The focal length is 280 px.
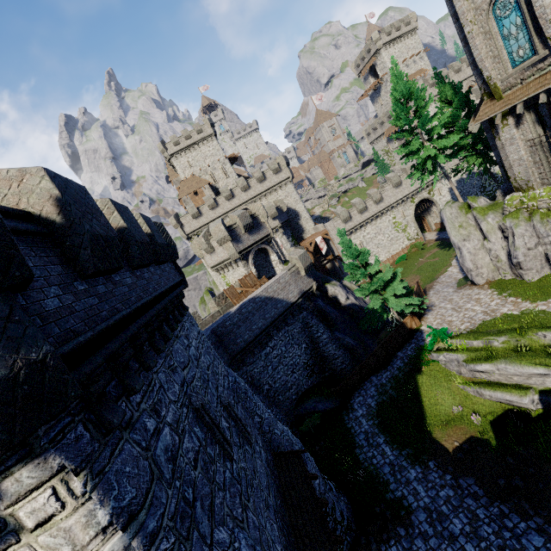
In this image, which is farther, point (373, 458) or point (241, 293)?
point (241, 293)

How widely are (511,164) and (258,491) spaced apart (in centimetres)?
2407

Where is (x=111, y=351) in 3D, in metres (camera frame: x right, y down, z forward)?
(-2.56, 1.19, 4.30)

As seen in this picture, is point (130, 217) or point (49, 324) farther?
point (130, 217)

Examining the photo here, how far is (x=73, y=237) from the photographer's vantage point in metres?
4.46

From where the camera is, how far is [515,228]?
61.2 ft

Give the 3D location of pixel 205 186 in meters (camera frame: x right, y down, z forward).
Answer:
(-13.66, -17.34, 53.62)

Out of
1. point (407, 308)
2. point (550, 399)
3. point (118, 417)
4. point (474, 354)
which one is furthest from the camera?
point (407, 308)

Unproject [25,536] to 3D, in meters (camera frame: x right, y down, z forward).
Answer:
(-2.78, 2.91, 3.06)

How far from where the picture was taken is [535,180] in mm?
18078

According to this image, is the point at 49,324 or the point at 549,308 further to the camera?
the point at 549,308

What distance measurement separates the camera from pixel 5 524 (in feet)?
9.90

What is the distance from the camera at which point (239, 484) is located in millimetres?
7055

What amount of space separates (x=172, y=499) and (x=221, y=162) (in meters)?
58.7

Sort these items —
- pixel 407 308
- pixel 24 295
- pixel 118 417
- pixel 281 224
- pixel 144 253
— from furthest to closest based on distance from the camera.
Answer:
pixel 281 224, pixel 407 308, pixel 144 253, pixel 118 417, pixel 24 295

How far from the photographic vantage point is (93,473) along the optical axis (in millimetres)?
3396

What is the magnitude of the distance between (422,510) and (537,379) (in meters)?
8.22

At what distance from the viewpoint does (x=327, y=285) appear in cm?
2691

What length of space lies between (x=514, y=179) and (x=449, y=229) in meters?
5.21

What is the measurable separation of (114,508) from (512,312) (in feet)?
70.6

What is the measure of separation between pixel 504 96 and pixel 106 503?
2555 cm

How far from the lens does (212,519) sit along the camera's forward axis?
199 inches

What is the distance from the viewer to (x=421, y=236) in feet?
148
